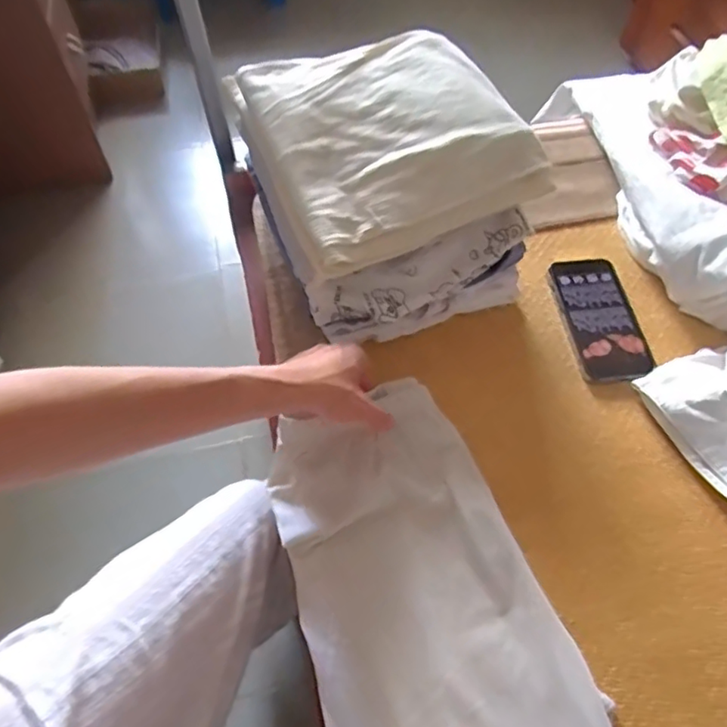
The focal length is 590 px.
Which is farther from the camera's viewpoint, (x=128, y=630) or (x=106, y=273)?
(x=106, y=273)

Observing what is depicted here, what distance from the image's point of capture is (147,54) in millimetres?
1601

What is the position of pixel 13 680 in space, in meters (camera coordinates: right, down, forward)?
(-0.240, 0.217, 0.404)

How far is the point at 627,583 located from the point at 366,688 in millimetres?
231

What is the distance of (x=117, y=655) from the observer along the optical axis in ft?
1.39

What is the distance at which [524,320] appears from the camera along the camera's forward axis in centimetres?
61.5

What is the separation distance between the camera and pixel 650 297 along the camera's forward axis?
2.074 ft

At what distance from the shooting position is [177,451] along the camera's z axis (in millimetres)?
1017

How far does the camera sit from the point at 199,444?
1.02m

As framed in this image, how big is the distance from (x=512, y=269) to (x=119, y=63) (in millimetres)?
1398

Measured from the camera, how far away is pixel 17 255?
129.7 centimetres

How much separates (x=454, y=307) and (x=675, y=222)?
0.24 m

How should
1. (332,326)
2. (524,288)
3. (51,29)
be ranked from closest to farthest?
(332,326) < (524,288) < (51,29)

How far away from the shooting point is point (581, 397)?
0.57 meters

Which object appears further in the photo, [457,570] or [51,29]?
[51,29]

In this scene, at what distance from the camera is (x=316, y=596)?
0.47 metres

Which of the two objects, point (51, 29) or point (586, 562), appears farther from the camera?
point (51, 29)

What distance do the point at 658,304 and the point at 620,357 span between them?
91mm

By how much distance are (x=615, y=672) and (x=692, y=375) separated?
27.4cm

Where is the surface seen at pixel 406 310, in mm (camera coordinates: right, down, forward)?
(41, -50, 554)

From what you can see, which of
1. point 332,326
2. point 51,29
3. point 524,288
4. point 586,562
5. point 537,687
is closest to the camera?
point 537,687

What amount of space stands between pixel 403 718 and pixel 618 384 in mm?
354

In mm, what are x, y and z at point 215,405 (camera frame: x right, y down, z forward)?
(-97, 27, 386)
